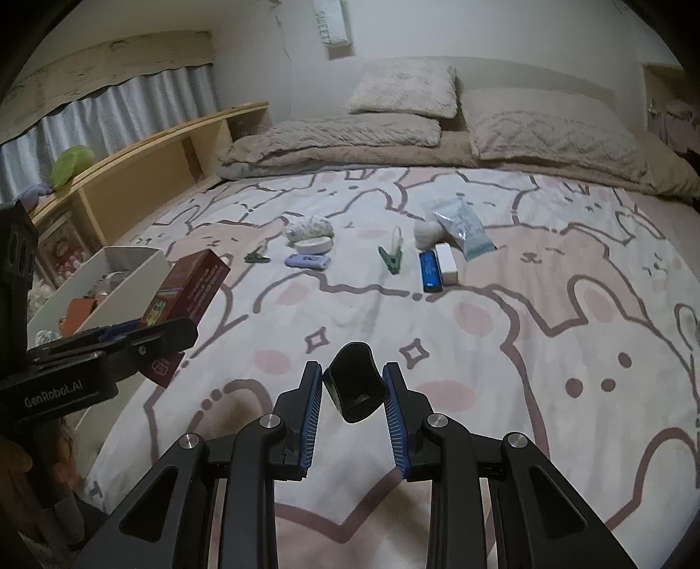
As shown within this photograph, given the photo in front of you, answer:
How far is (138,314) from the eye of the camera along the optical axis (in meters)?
0.253

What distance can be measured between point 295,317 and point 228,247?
30.6 centimetres

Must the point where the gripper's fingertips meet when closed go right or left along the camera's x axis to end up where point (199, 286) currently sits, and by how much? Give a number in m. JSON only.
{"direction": "left", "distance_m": 0.094}

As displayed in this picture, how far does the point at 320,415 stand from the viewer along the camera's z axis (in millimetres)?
203

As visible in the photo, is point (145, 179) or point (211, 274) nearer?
point (211, 274)

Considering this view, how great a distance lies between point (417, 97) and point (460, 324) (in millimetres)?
853

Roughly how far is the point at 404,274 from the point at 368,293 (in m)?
0.058

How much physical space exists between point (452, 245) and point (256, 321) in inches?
11.18

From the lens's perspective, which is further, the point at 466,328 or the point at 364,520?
the point at 466,328

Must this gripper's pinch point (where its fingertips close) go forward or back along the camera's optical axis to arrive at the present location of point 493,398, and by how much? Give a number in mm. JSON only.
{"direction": "forward", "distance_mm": 54}

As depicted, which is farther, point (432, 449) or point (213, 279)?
point (213, 279)

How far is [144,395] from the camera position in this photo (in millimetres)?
237

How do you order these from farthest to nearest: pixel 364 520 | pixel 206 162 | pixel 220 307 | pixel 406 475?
pixel 206 162 → pixel 220 307 → pixel 364 520 → pixel 406 475

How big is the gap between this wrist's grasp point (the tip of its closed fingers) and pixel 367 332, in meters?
0.137

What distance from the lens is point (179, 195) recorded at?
926 millimetres

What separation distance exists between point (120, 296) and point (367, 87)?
0.979 m

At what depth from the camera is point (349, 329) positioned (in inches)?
10.68

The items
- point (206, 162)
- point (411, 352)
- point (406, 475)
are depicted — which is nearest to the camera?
point (406, 475)

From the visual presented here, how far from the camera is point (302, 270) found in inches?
14.97

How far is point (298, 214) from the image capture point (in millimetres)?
554

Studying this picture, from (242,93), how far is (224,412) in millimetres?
1557

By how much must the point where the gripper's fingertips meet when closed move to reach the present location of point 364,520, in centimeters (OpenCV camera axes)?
(0.7, 10.5, 0.4)

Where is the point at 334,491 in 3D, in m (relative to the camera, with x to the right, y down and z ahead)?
(-0.013, 0.130, 0.153)

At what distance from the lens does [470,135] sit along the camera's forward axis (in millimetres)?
664

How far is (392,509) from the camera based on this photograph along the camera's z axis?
137mm

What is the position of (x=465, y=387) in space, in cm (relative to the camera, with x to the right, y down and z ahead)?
(9.1, 6.9, 19.8)

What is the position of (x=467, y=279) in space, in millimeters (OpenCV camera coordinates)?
(138, -27, 305)
